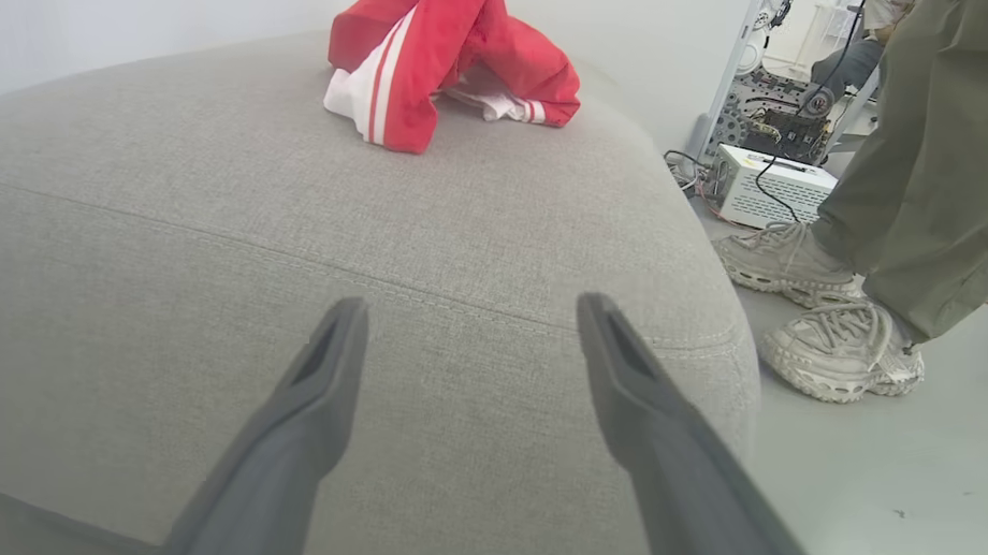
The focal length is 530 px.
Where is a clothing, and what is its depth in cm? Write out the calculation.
Position in the image: (425, 38)
Opposite edges: (347, 116), (510, 17)
Apparent size = sqrt((510 - 347)**2 + (116 - 17)**2) = 191 px
True size ~ 12.5 cm
Depth = focal length * true size / apparent size = 530 * 12.5 / 191 = 34.7 cm
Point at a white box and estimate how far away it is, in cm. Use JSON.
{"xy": [798, 183], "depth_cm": 127.5}
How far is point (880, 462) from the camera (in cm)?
67.0
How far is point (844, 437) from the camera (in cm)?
70.2
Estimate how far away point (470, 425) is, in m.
0.264
